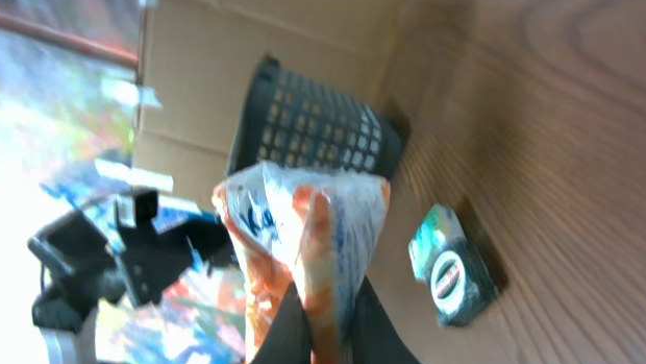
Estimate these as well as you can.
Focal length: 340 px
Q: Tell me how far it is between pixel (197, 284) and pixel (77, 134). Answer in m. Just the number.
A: 0.643
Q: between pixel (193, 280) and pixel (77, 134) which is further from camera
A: pixel (193, 280)
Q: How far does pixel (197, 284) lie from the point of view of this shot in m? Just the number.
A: 1.254
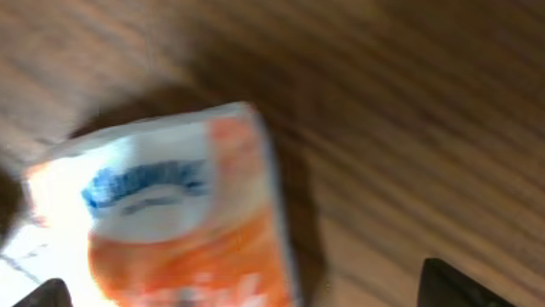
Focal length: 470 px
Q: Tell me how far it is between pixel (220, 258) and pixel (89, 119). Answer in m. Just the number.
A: 0.053
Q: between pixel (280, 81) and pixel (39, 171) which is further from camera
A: pixel (280, 81)
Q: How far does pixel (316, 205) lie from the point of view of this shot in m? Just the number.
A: 0.136
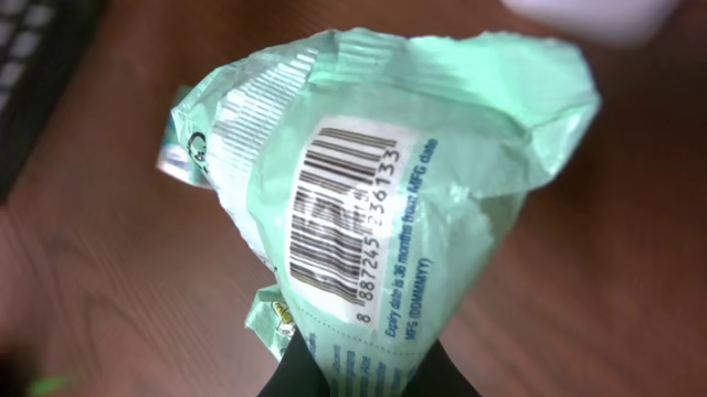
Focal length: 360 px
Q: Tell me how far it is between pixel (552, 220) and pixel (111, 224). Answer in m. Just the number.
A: 0.390
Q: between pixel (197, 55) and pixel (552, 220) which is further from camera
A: pixel (197, 55)
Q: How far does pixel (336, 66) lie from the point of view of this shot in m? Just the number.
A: 0.073
